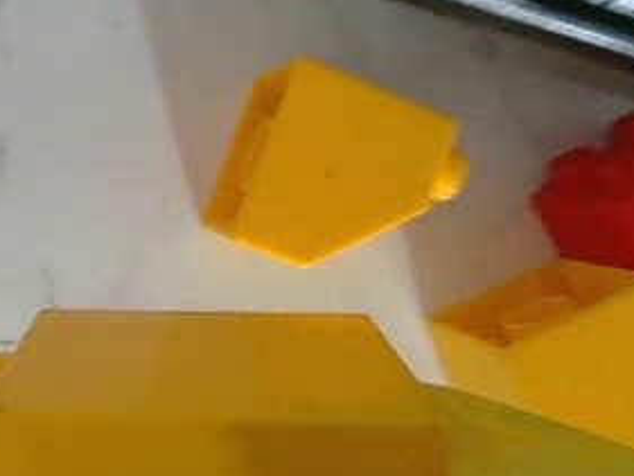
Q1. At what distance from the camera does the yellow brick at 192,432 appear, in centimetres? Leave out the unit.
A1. 7.2

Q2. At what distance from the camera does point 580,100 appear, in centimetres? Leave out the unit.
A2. 18.9

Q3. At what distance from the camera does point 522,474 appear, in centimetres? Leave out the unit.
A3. 7.6

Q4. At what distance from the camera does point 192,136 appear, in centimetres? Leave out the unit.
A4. 16.6

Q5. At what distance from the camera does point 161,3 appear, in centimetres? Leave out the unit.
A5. 16.3

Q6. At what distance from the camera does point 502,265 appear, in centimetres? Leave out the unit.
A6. 18.7

